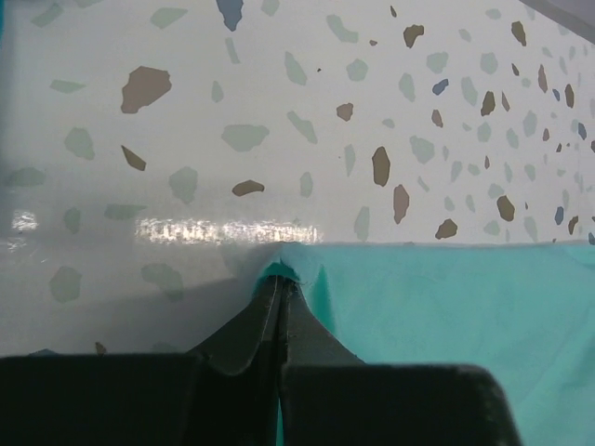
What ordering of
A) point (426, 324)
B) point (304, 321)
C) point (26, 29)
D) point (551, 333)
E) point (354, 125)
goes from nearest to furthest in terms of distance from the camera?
1. point (304, 321)
2. point (26, 29)
3. point (354, 125)
4. point (426, 324)
5. point (551, 333)

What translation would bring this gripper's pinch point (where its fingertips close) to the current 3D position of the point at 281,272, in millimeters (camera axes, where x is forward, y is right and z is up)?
(10, -2, 4)

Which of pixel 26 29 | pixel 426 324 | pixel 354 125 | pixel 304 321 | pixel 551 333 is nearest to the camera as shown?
pixel 304 321

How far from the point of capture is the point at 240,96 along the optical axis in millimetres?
152

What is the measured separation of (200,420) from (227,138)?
0.126 m

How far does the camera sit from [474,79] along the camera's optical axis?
23.0 cm

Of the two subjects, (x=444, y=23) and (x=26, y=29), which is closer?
(x=26, y=29)

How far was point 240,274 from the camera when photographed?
0.495 ft

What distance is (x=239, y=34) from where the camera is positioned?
0.499 ft

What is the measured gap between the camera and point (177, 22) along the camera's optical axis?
0.140 meters

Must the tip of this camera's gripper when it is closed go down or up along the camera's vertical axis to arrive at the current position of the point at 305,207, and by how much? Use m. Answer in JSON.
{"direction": "up", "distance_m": 0.033}

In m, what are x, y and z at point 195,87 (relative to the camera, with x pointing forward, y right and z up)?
(0.143, -0.043, 0.055)

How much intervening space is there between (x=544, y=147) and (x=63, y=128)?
11.92 inches

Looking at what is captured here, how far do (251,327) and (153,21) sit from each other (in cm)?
12.0

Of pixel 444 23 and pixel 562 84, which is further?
pixel 562 84

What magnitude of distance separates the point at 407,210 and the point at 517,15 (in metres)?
0.180

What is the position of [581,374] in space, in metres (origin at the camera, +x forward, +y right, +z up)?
(0.288, 0.224, -0.120)

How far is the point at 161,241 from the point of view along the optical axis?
0.136 meters

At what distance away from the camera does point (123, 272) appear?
129mm

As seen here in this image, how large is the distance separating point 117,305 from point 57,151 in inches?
2.21

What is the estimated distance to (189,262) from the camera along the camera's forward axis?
14.1cm

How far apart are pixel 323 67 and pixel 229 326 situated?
0.133 metres

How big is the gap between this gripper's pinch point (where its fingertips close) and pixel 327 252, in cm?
3.3

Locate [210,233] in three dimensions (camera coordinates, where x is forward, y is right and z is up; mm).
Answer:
(145, -37, -3)

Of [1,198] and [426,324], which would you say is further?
[426,324]

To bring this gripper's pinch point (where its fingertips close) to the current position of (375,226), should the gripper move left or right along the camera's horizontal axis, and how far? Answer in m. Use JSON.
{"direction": "right", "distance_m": 0.045}

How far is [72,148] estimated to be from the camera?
4.80 inches
